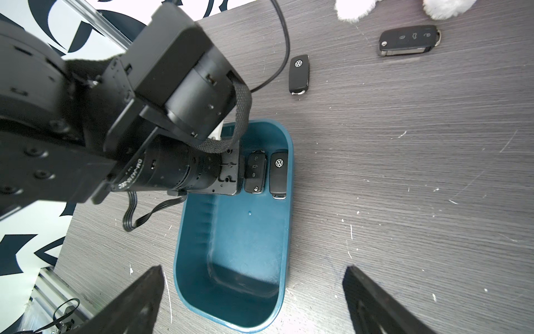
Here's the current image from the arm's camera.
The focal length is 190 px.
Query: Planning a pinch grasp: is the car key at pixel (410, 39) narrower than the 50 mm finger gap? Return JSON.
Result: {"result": true}
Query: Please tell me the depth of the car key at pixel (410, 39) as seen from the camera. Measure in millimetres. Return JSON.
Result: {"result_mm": 258}
